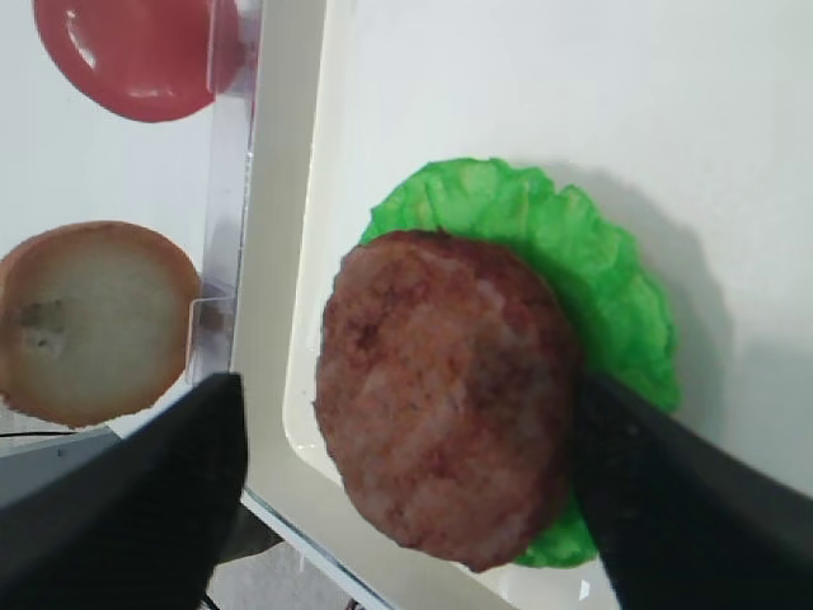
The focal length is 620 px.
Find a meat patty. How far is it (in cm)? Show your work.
Position in the image: (450, 356)
Endpoints: (432, 555), (458, 238)
Apparent span = sqrt((458 - 432)^2 + (555 - 238)^2) = 318 px
Physical span ≈ 8.5 cm
Distance from the camera = focal length * physical span / apparent span = 620 * 8.5 / 318 = 16.6 cm
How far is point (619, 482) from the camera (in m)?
0.099
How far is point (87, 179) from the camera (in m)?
0.443
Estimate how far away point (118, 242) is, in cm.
28.9
